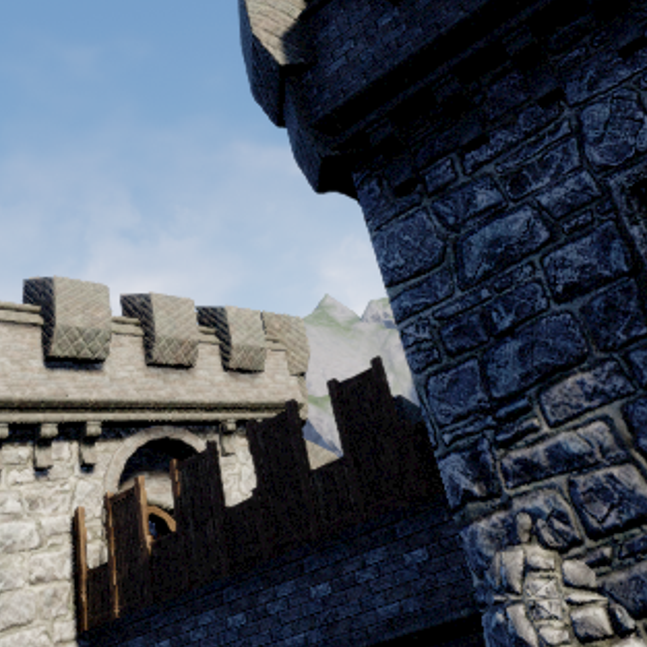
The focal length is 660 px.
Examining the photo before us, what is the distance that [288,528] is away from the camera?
11833mm

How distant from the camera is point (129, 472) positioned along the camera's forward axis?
58.4ft

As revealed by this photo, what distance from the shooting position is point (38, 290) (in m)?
16.3

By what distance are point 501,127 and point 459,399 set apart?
308 centimetres

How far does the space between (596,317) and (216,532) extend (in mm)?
8669

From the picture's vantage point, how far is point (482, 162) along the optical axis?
23.8ft

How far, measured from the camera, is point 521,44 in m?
6.67

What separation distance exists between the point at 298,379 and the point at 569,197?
15.9 meters

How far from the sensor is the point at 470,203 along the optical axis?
731cm

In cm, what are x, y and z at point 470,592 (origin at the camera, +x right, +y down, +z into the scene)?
(213, 362, 991)

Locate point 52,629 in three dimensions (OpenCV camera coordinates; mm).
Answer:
(-4824, 5415, 14597)

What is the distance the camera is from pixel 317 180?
8711 millimetres

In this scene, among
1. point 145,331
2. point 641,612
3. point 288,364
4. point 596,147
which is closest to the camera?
point 641,612

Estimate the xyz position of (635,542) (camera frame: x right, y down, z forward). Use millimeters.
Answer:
(2772, 1880, 5949)

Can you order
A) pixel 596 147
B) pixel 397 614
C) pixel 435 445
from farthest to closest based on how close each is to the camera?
pixel 397 614 > pixel 435 445 > pixel 596 147

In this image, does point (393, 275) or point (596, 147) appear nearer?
point (596, 147)

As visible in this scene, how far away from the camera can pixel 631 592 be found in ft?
19.5

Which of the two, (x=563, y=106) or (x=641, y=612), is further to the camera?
(x=563, y=106)

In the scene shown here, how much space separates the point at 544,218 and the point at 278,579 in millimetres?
8068

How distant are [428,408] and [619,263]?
8.57 feet

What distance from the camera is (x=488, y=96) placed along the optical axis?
23.9 ft

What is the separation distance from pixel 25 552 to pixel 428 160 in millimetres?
11443

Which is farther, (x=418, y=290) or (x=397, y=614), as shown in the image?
(x=397, y=614)
